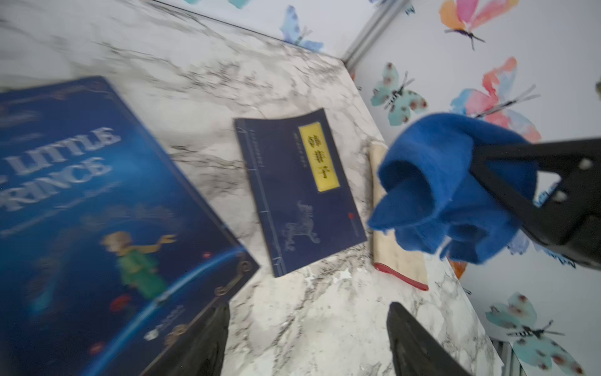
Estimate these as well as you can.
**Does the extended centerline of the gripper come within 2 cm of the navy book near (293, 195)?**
no

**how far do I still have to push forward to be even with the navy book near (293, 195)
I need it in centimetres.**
16.7

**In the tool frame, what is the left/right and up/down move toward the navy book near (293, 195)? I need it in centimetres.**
1.0 left, then 3.6 down

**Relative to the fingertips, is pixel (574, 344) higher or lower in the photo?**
lower

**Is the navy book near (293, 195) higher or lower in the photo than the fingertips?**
higher

